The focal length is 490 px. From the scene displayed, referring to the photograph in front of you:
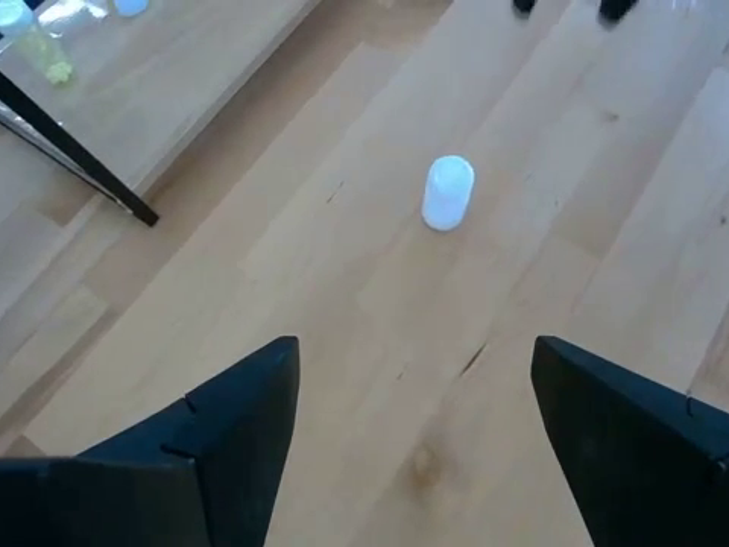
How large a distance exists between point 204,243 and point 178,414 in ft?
1.137

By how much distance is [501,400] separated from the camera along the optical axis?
348 mm

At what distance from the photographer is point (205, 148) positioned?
42.7 centimetres

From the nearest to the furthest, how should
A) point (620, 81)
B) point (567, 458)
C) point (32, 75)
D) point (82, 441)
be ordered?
1. point (567, 458)
2. point (82, 441)
3. point (32, 75)
4. point (620, 81)

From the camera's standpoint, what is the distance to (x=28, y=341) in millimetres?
377

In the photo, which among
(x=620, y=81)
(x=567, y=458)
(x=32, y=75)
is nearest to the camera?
(x=567, y=458)

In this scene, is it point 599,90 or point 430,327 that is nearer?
point 430,327

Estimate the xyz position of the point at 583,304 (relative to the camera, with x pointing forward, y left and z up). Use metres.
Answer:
(0.369, -0.166, -0.024)

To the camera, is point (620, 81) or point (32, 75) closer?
point (32, 75)

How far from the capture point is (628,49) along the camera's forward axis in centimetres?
44.5

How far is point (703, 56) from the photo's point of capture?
1.439 ft

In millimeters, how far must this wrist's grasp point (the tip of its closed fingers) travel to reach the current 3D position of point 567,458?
36

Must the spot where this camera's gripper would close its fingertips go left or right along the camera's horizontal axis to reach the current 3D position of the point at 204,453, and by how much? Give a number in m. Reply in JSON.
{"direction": "left", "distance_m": 0.031}

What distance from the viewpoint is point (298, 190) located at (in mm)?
411

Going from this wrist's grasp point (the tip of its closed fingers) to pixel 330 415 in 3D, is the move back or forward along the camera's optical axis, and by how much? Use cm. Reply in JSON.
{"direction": "forward", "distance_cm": 24.0}

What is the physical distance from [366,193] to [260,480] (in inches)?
13.39

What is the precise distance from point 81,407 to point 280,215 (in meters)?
0.207

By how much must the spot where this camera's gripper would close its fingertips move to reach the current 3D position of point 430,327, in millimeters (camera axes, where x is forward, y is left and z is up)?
(258, -38, -20)

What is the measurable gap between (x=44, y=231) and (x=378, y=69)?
0.320 m

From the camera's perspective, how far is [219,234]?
0.400m

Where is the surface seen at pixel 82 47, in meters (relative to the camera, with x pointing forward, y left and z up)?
(0.410, 0.235, 0.188)

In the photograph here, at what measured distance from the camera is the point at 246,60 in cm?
40.2

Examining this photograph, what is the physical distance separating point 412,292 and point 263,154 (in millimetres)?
176

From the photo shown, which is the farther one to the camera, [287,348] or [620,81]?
[620,81]

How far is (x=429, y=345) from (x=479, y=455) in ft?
0.272

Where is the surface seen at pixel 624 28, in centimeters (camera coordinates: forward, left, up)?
(45.4, -24.3, 22.9)

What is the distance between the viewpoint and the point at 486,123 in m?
0.425
